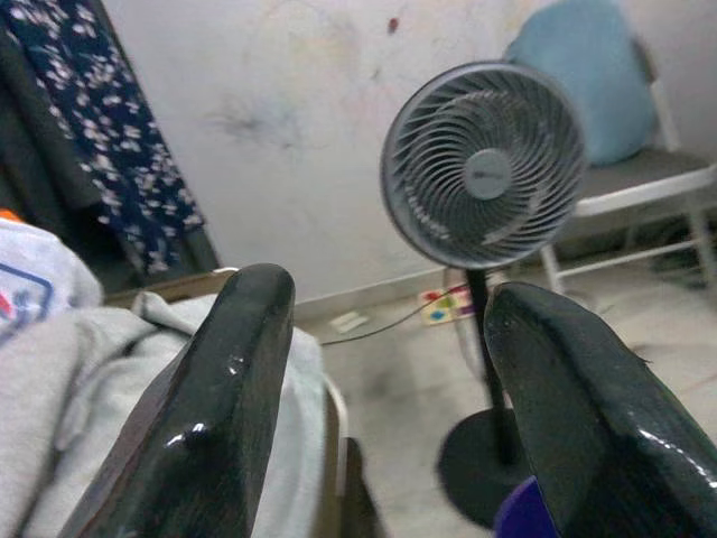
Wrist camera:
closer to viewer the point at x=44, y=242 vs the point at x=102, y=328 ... The point at x=102, y=328
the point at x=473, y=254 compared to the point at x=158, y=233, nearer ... The point at x=473, y=254
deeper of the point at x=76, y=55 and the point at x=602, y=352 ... The point at x=76, y=55
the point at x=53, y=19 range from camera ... 892 mm
